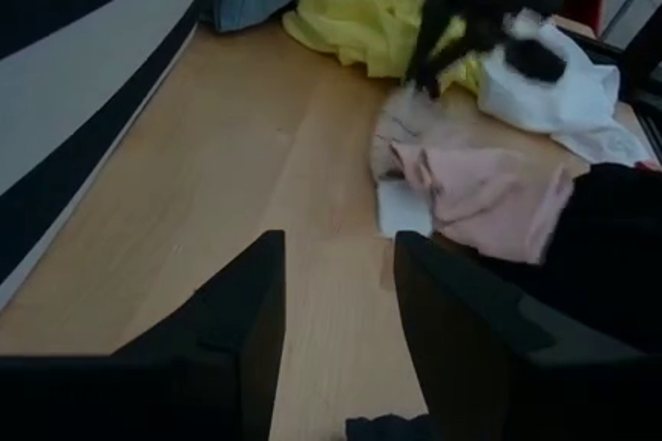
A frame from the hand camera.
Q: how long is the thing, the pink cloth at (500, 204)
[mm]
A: I'd say 107 mm.
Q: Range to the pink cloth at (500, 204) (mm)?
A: Roughly 355 mm.
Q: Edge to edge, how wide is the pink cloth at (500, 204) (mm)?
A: Best guess: 73 mm.
